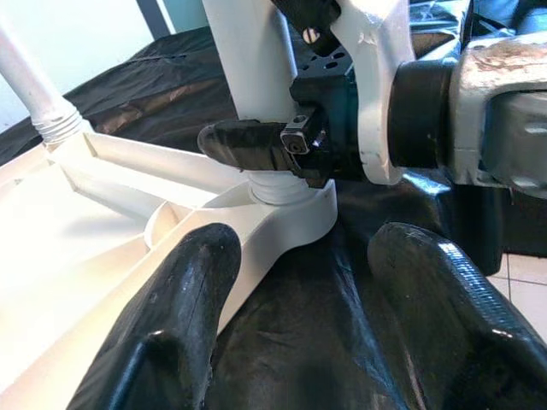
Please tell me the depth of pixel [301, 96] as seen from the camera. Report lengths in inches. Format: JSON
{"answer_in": 5.9}
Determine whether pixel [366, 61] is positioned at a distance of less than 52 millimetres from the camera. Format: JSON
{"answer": false}
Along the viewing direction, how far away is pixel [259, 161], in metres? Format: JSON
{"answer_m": 0.166}
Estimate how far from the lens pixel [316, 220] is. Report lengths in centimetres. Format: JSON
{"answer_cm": 19.6}
